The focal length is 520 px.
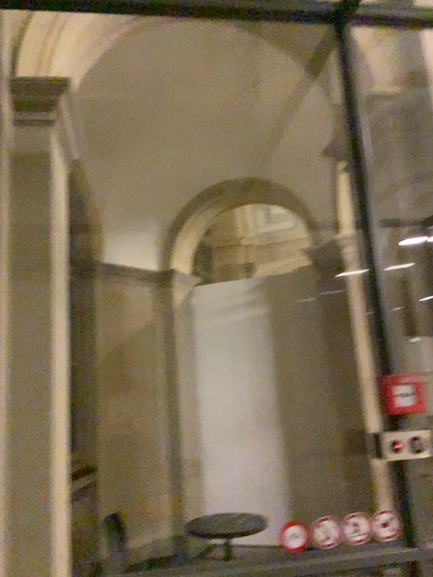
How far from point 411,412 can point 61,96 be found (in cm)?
207

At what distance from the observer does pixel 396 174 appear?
9.21ft

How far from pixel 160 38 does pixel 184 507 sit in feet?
10.7

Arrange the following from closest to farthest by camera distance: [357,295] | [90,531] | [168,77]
[357,295], [90,531], [168,77]

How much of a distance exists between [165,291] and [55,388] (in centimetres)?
56

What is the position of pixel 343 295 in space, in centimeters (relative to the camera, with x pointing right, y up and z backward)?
(45, -3, -185)

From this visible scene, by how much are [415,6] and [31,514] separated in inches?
103

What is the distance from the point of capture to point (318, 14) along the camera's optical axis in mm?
2141

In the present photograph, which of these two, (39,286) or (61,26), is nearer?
(39,286)

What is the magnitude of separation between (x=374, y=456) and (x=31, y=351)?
1.41 meters

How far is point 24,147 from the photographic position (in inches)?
92.8

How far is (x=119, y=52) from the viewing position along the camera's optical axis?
12.6ft

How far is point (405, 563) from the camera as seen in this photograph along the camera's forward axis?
173cm

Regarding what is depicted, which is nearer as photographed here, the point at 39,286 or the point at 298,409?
the point at 298,409

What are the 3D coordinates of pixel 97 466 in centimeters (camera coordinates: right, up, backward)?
(-38, -57, -165)

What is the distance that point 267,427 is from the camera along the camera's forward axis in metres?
1.76

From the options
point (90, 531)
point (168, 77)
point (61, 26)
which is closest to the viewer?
point (90, 531)

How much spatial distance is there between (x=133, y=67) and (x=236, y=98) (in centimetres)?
101

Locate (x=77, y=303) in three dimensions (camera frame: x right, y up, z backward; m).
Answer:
(-0.62, -0.07, -2.32)

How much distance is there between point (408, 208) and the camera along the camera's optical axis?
2.71 metres

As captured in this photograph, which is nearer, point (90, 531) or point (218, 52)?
point (90, 531)

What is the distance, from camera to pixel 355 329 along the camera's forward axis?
1.82 meters

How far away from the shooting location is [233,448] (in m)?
1.71
